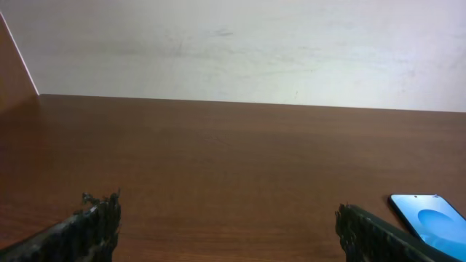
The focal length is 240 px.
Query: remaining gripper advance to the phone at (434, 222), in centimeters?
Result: 15cm
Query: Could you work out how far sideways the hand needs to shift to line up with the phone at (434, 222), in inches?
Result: right by 10in
